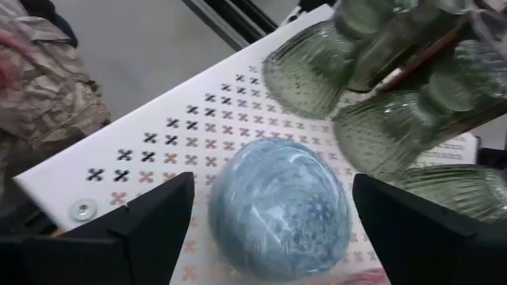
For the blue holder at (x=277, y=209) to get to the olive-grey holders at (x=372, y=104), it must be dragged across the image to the right.
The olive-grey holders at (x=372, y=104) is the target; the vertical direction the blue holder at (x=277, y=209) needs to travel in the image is up.
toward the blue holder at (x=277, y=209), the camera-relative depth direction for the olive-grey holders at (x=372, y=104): closer
